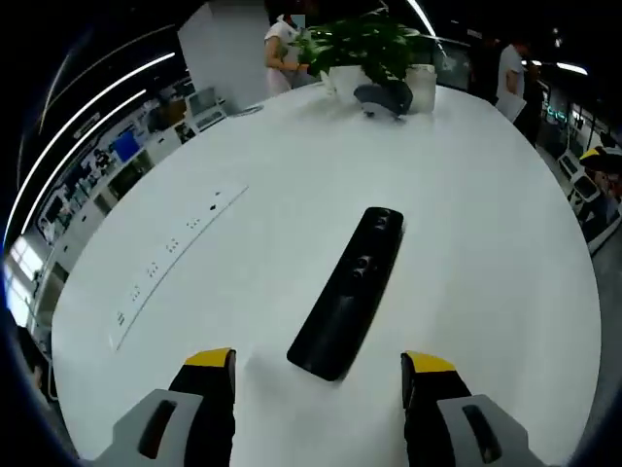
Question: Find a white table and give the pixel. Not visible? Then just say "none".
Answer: [486, 224]

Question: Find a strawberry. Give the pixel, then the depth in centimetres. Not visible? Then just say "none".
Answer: none

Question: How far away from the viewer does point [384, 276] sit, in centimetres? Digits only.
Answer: 15.7

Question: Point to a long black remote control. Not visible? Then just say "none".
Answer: [349, 291]

